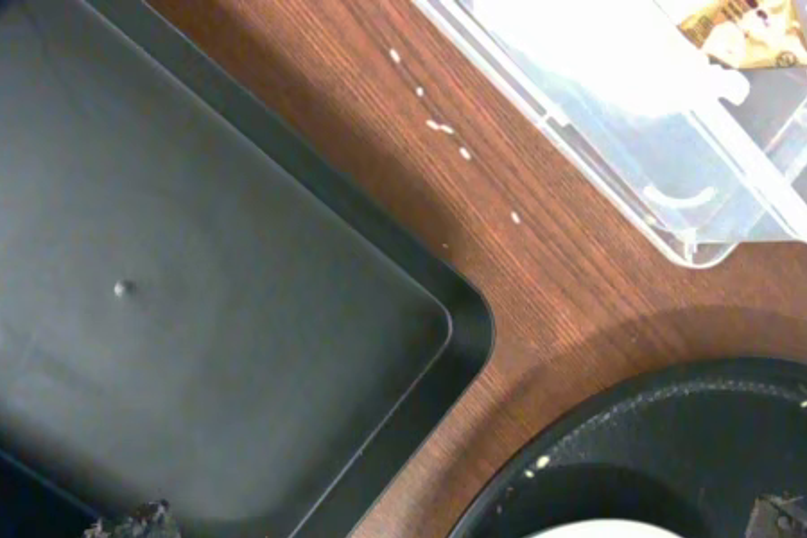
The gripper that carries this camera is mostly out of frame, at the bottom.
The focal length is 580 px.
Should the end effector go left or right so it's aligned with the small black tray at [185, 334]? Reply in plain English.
To line up with the small black tray at [185, 334], the gripper must shift left.
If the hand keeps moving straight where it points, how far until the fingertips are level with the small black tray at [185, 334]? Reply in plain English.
The forward offset of the small black tray at [185, 334] from the gripper's fingertips along the gripper's pointing direction is 15.4 cm.
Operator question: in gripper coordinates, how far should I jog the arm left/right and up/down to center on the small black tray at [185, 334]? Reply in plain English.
In gripper coordinates, pointing the fingers straight at the small black tray at [185, 334] calls for a shift of 12.3 cm left and 4.3 cm down.
